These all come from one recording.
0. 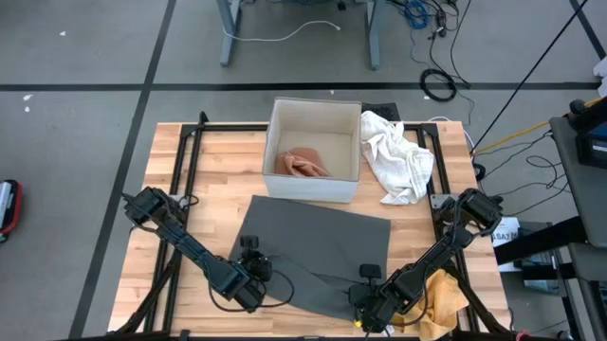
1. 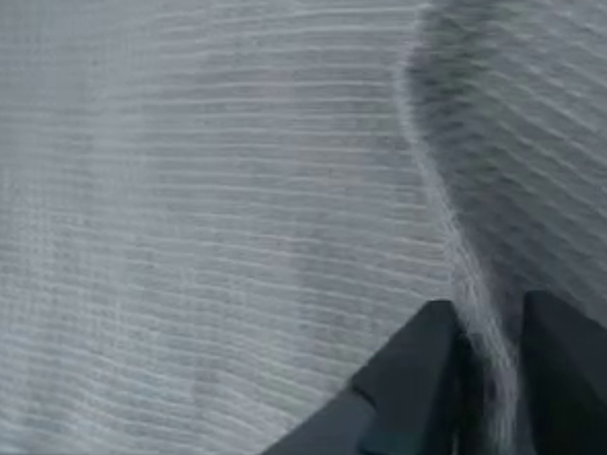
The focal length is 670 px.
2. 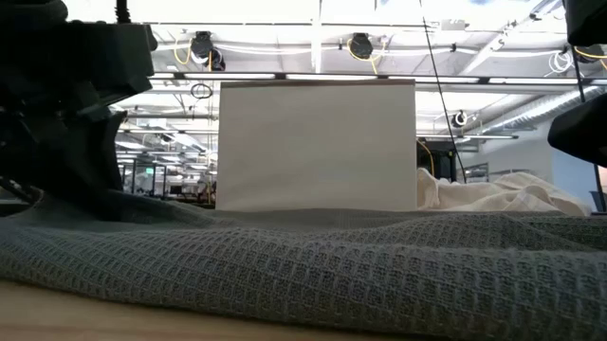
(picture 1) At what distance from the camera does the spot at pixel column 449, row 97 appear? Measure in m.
About 0.118 metres
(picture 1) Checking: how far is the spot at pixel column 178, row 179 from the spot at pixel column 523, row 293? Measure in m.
About 0.089 metres
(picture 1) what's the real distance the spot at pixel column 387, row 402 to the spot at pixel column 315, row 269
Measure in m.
About 0.070 metres
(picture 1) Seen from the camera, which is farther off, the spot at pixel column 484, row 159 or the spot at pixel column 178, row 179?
The spot at pixel column 178, row 179
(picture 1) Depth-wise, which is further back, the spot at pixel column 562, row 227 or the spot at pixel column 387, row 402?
The spot at pixel column 562, row 227
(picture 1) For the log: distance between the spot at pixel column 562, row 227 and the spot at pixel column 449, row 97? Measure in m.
About 0.031 metres
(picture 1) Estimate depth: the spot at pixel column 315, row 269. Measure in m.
About 0.139 metres
